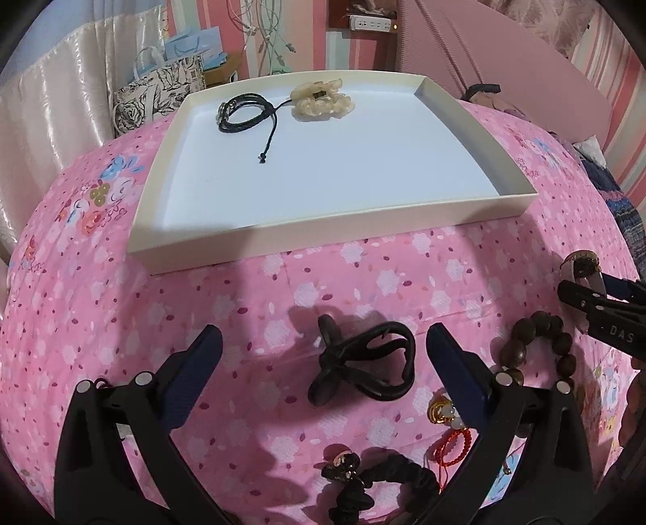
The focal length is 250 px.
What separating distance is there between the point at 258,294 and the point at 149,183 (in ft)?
0.403

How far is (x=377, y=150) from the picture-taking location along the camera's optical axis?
0.699 feet

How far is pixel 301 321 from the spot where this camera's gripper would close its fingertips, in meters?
0.014

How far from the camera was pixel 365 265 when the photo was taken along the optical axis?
0.514ft

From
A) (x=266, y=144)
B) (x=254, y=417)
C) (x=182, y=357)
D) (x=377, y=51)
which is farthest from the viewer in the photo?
(x=377, y=51)

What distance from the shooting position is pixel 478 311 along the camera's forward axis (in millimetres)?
141

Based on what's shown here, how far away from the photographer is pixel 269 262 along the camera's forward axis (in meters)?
0.156

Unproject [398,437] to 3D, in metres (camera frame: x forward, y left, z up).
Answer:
(0.104, -0.041, -0.097)

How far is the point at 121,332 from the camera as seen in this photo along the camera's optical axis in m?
0.126

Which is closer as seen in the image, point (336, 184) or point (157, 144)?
point (336, 184)

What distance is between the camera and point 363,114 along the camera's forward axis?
9.66 inches

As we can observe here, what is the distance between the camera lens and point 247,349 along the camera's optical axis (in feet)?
0.424

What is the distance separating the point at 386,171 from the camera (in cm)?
19.9

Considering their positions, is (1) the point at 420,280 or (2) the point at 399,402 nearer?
(2) the point at 399,402

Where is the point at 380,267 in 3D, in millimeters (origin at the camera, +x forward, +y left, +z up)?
(156, -37, -6)

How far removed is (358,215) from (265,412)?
121 mm

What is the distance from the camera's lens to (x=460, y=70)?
0.619m

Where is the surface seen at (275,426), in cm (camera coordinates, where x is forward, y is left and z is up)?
(10.8, 2.4, -8.9)

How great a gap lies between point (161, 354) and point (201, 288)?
0.168 ft

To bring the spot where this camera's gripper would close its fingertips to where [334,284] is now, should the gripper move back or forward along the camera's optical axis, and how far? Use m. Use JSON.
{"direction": "forward", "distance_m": 0.019}

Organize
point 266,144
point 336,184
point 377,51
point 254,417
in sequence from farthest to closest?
point 377,51, point 266,144, point 336,184, point 254,417

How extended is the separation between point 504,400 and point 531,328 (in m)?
0.107

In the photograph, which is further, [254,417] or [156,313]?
[156,313]

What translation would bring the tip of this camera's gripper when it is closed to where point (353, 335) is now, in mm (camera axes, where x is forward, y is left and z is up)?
(4, -18, -9)

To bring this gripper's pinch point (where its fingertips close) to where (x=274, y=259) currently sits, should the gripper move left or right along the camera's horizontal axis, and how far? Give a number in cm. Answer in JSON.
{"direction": "left", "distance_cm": 3.0}

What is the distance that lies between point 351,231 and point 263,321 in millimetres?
76

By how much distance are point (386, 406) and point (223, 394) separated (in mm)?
89
